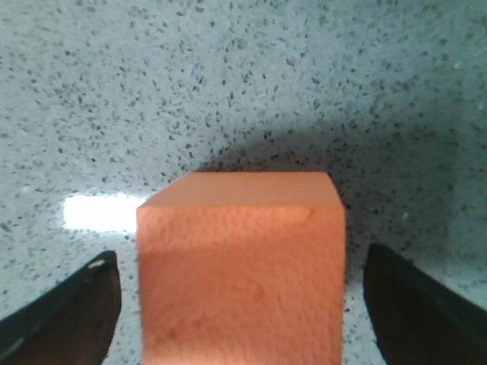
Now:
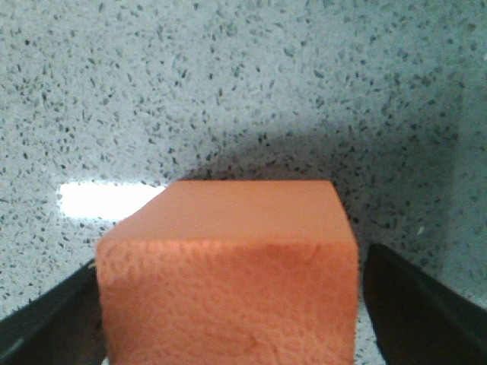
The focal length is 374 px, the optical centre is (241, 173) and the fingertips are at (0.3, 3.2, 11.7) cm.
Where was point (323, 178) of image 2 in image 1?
[319, 169]
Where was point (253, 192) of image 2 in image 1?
[259, 178]
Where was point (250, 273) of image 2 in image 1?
[258, 233]
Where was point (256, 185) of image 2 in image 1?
[261, 174]
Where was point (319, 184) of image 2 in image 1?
[315, 173]
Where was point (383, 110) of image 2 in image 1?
[371, 111]
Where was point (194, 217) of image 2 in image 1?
[211, 193]
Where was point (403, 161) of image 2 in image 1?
[389, 155]
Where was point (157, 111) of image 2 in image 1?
[177, 112]
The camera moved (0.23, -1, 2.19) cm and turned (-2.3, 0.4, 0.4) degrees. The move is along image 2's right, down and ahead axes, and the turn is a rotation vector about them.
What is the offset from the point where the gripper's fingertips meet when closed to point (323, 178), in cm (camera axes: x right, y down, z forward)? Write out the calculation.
Same point in image 1: (319, 169)
Lens distortion: small
Without the rotation = (319, 169) rotated by (2.3, -0.4, -0.4) degrees = (316, 153)
Disparity in y = 153 - 178 = -25 px
Pixels from centre = 153 - 173 = -20 px
Depth = (focal length * move down - pixels from centre * move ahead) / disparity = (374 * (-1) - (-20) * 2.19) / (-25) = (-374 - (-43.8)) / (-25) = -330.2 / (-25) = 13.2 cm
Right of the camera = (x - centre x) * depth / focal length = (323 - 241) * 13.2 / 374 = 2.9 cm
Down from the camera = (y - centre y) * depth / focal length = (178 - 173) * 13.2 / 374 = 0.2 cm
Offset = (right, down, depth) - fingertips = (2.9, 0.2, 13.2) - (0.3, 3.2, 11.7) = (2.6, -3.0, 1.5) cm
Would closing now pinch that exact spot? no
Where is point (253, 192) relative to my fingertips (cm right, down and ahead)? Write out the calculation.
Same point in image 1: (259, 178)
Lens distortion: small
Without the rotation = (259, 178) rotated by (2.3, -0.4, -0.4) degrees = (256, 163)
Disparity in y = 163 - 192 = -29 px
Pixels from centre = 163 - 173 = -10 px
Depth = (focal length * move down - pixels from centre * move ahead) / disparity = (374 * (-1) - (-10) * 2.19) / (-29) = (-374 - (-21.9)) / (-29) = -352.1 / (-29) = 12.1 cm
Right of the camera = (x - centre x) * depth / focal length = (253 - 241) * 12.1 / 374 = 0.4 cm
Down from the camera = (y - centre y) * depth / focal length = (192 - 173) * 12.1 / 374 = 0.6 cm
Offset = (right, down, depth) - fingertips = (0.4, 0.6, 12.1) - (0.3, 3.2, 11.7) = (0.1, -2.6, 0.4) cm
Would closing now pinch that exact spot? no
